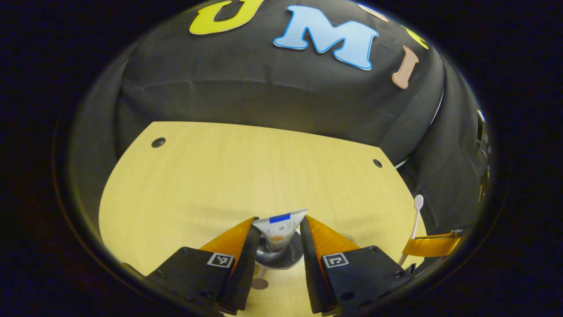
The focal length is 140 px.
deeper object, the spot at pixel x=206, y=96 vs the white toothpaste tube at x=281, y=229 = spot at pixel x=206, y=96
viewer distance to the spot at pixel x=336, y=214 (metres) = 0.321
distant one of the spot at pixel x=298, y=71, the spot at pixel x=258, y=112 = spot at pixel x=258, y=112
